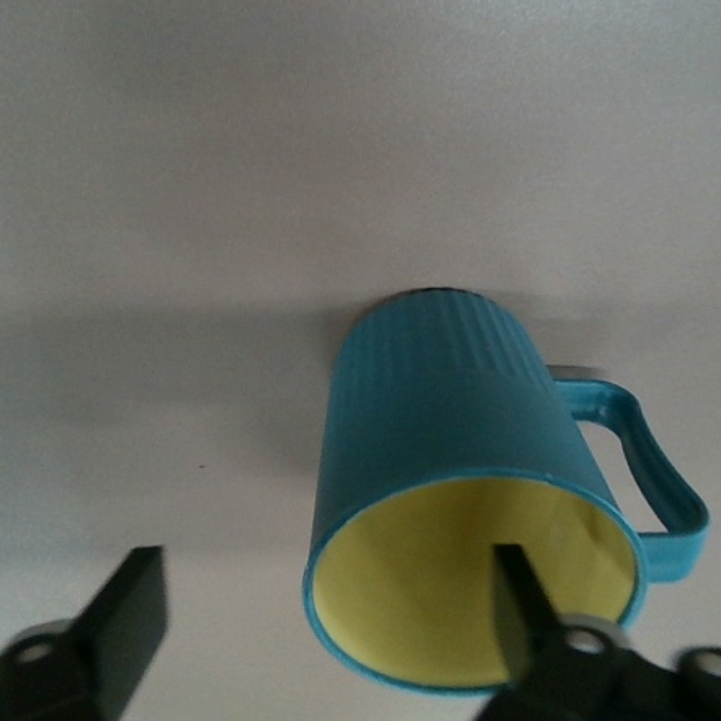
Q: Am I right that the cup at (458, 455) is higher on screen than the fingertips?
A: Yes.
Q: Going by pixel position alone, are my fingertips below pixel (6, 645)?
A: No.
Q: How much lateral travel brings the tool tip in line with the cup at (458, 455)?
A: 0.029 m right.
